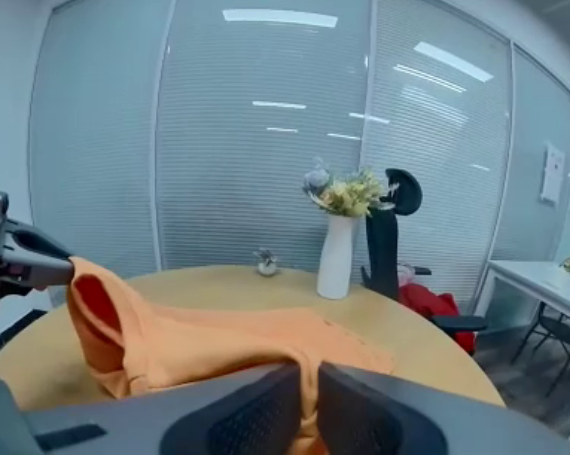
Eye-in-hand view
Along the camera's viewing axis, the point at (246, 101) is 107 centimeters out.
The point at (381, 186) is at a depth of 54 centimeters.
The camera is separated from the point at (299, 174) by 115 centimeters.
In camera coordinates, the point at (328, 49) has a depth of 101 centimeters.
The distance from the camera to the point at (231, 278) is 70 centimeters.
